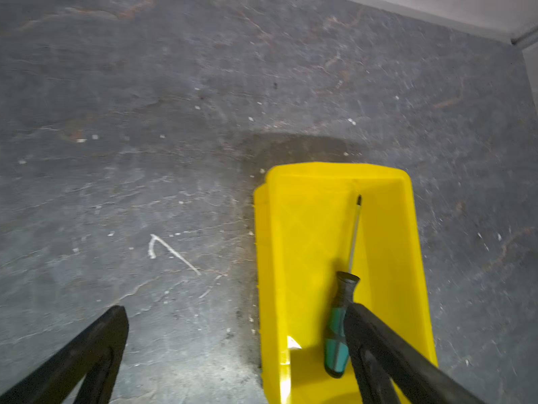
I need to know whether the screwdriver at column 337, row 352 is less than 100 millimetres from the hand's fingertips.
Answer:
no
